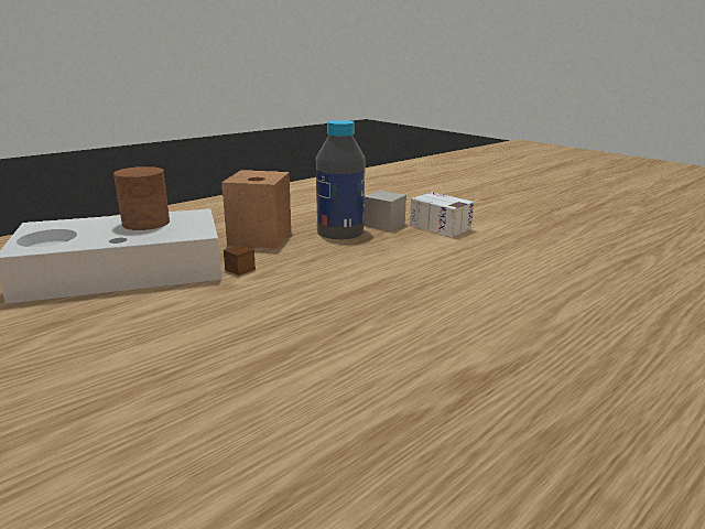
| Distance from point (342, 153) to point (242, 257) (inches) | 6.5 |
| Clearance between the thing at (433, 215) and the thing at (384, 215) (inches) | 0.4 |
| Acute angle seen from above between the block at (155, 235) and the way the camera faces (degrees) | 72 |
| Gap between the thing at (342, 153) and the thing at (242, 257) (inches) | 4.6 |
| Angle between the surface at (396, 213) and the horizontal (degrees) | 90 |
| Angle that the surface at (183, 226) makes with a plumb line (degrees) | 90 |
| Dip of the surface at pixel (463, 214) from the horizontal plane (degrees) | 90 |
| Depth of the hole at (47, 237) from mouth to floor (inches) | 0.4 |
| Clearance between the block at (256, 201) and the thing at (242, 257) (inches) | 1.9 |
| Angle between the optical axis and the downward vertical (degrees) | 67 |
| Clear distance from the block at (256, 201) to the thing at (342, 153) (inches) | 1.2 |
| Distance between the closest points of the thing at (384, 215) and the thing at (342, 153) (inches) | 0.3 |
